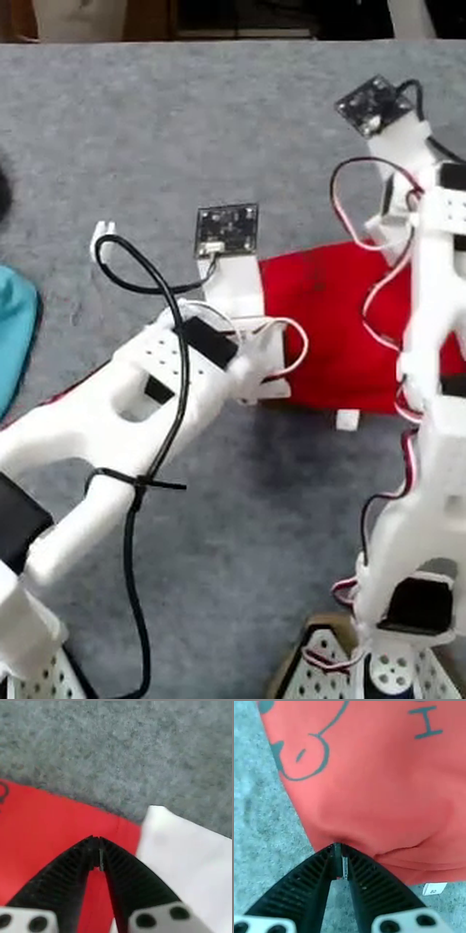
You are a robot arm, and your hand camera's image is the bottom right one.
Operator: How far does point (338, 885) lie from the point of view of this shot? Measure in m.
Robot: 0.159 metres
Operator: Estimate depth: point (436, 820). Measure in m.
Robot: 0.142 metres
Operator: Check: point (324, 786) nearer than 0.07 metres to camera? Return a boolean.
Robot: false
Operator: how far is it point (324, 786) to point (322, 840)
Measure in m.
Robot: 0.035 metres
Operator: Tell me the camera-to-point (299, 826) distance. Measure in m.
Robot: 0.151 metres
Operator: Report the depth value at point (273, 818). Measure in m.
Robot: 0.148 metres
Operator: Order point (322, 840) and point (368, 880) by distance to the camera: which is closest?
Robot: point (368, 880)
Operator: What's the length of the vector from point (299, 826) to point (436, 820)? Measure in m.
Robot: 0.087 metres
